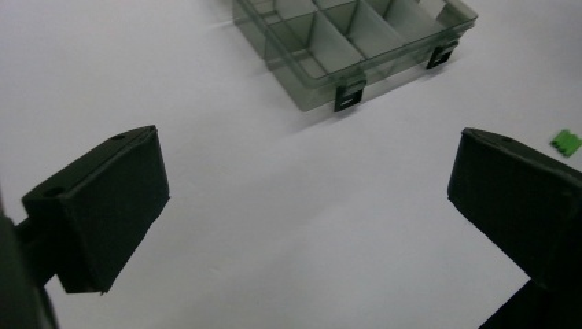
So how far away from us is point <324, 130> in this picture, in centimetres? About 24.1 centimetres
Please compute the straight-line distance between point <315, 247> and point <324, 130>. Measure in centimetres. About 9.5 centimetres
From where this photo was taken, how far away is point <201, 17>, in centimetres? About 28.4 centimetres
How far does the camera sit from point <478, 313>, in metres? About 0.191 metres
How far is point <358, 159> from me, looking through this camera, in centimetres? About 23.3 centimetres
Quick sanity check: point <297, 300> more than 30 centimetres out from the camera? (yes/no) No
